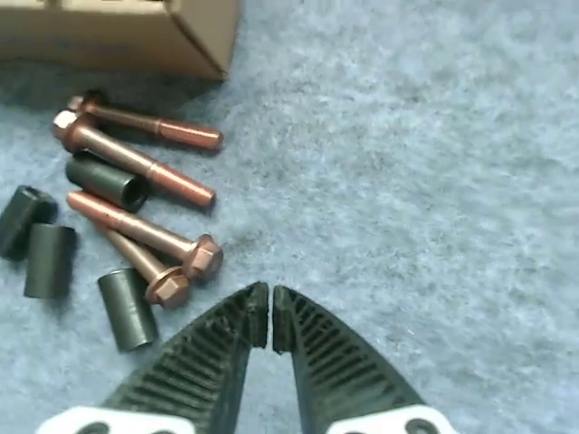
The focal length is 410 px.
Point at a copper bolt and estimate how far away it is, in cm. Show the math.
Location: (73, 128)
Endpoints: (53, 122), (208, 187)
Size in the image = √((208 − 53)² + (187 − 122)²) = 168 px
True size ≈ 7.0 cm
Distance from the camera = focal length × true size / size in the image = 410 × 7.0 / 168 = 17.1 cm
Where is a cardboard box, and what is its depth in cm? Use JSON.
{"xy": [174, 36], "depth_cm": 15.6}
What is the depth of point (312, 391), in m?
0.086
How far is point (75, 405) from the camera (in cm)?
18.6
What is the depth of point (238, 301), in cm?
11.5
